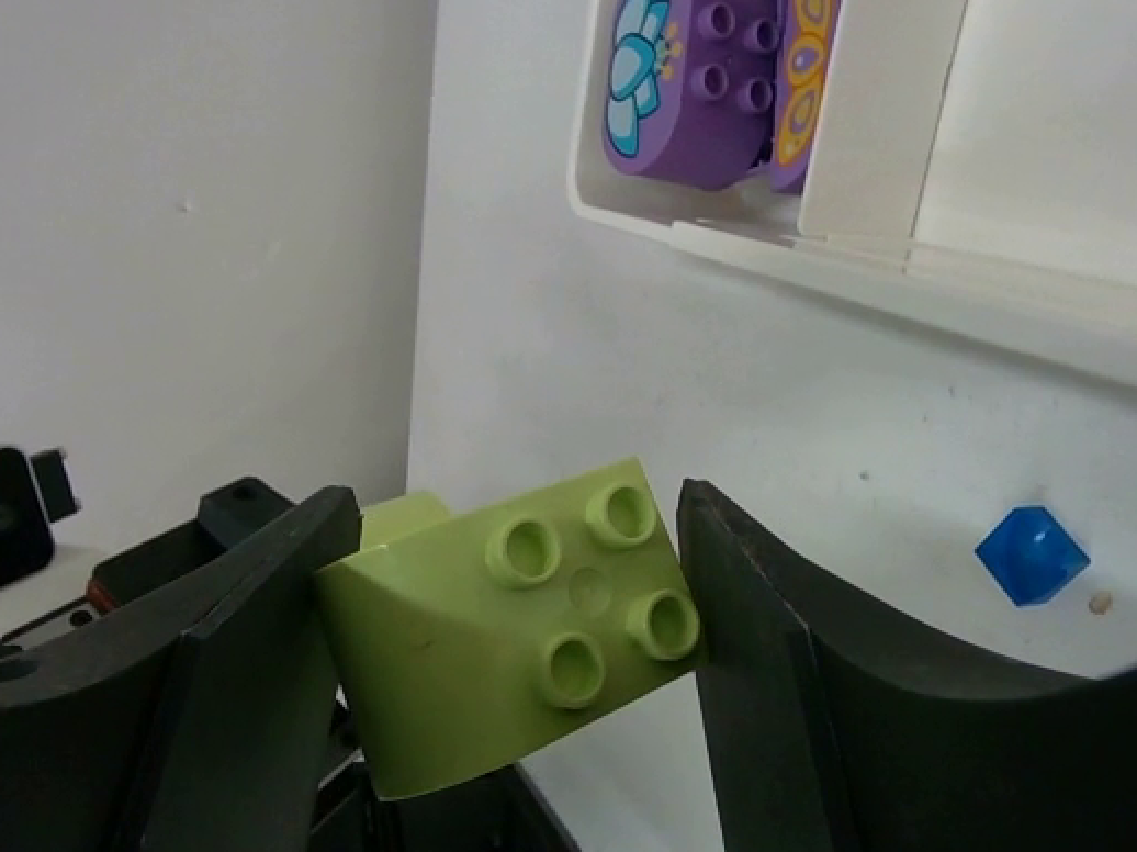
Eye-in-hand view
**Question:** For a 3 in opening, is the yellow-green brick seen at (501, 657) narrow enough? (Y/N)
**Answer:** Y.

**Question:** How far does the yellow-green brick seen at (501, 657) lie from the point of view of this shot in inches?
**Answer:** 4.5 in.

